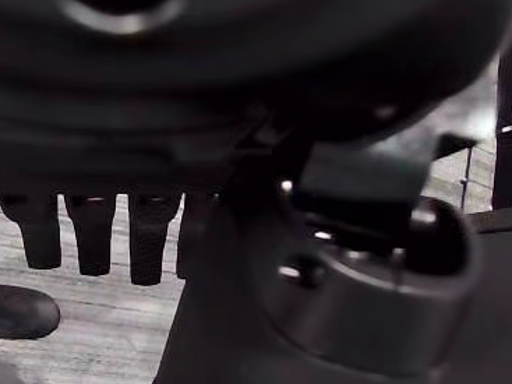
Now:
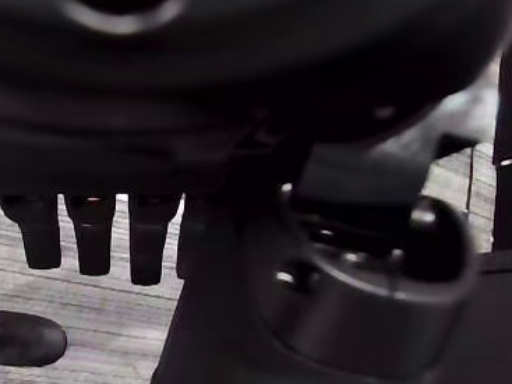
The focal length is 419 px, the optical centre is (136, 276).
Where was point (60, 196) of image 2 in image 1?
on the gripper
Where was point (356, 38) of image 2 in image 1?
on the gripper
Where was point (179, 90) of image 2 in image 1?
on the gripper
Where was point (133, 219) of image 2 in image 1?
on the gripper
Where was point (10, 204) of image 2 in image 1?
on the gripper
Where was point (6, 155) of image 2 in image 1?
on the gripper
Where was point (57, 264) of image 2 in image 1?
on the gripper
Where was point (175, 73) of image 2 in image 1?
on the gripper
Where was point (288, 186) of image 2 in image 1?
on the gripper
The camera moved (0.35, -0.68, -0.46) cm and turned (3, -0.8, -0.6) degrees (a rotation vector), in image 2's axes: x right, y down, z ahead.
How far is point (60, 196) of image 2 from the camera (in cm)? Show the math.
Match in image 1: it moves with the camera, so can't triangulate
Depth by eye ~ 6.8 cm
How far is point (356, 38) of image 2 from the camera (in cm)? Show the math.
Match in image 1: it moves with the camera, so can't triangulate
Depth by eye ~ 5.1 cm
